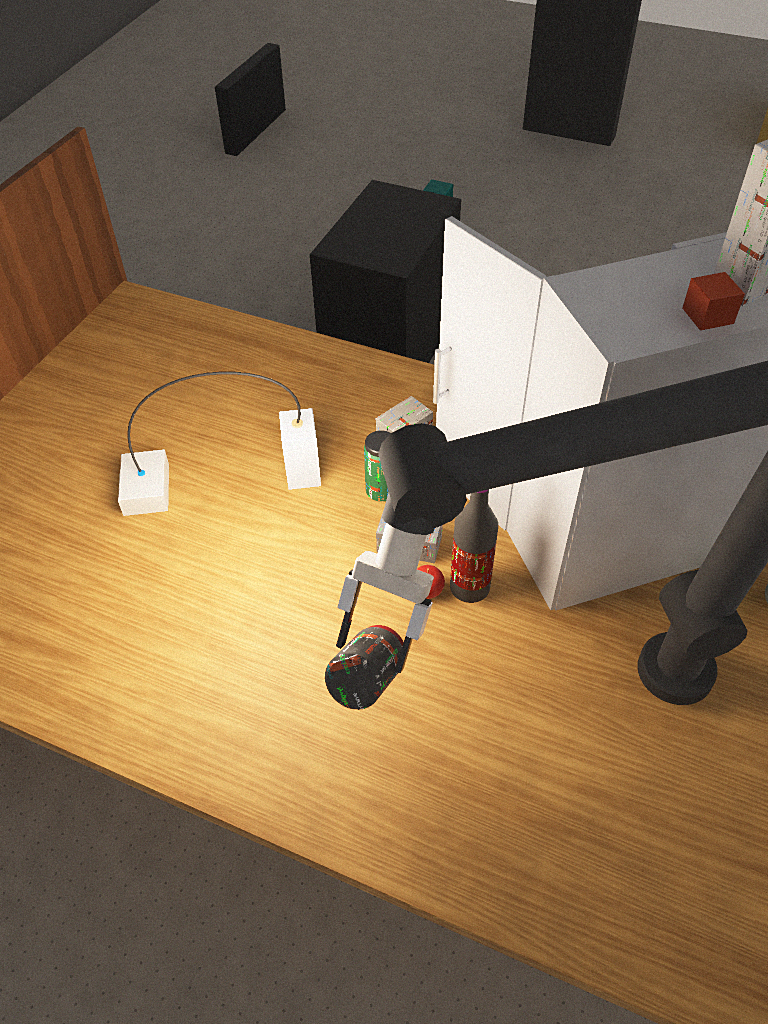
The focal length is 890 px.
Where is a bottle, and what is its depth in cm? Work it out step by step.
Pixel: (473, 549)
Edges: (453, 544), (495, 547)
Span in the image = √((495 − 453)² + (547 − 544)²) = 42 px
True span ≈ 7.3 cm
Depth = focal length × true span ÷ span in the image = 890 × 7.3 ÷ 42 = 154.7 cm
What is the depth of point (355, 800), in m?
1.413
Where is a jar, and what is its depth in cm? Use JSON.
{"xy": [364, 667], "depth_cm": 123.5}
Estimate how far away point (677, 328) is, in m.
1.231
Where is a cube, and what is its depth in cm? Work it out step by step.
Pixel: (713, 301)
Edges: (682, 307), (744, 294)
Span in the image = √((744 − 682)² + (307 − 294)²) = 63 px
True span ≈ 8.5 cm
Depth = focal length × true span ÷ span in the image = 890 × 8.5 ÷ 63 = 120.1 cm
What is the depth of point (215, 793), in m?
1.423
